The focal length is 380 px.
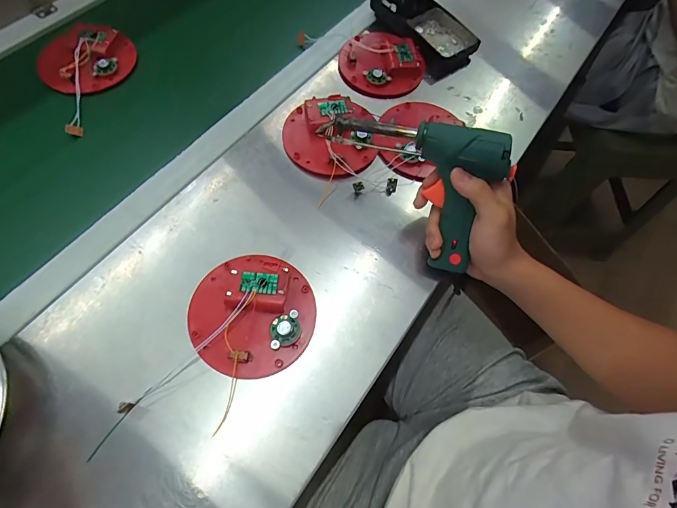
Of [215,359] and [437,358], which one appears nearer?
[215,359]

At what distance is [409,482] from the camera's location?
1.337 ft

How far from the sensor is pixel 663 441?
0.806 ft

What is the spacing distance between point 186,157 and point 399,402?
0.446 metres

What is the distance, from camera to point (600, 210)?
1138 mm

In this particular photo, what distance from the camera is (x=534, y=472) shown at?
0.325 metres

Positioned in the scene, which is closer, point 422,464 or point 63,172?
point 422,464

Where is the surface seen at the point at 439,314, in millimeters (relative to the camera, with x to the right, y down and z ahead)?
(143, 85, 543)

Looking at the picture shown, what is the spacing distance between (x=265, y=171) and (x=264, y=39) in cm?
105.7

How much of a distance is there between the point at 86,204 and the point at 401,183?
43.4 centimetres

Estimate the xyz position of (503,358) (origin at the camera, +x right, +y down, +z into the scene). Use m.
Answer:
(0.220, 0.140, 0.511)

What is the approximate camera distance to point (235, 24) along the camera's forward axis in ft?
4.034

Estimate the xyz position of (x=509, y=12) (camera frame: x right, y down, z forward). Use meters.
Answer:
(0.341, -0.482, 0.765)

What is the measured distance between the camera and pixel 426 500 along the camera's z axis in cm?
38.7

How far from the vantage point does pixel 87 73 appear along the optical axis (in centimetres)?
50.9

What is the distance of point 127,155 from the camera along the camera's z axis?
55.0 centimetres

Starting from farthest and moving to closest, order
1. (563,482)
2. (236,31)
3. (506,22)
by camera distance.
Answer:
(236,31)
(506,22)
(563,482)

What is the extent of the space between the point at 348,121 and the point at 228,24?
3.618 feet

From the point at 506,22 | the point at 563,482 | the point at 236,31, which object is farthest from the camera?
the point at 236,31

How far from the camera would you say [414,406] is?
534 mm

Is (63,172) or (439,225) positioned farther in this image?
(63,172)

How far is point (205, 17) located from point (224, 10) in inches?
2.68

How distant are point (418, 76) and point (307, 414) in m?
0.458
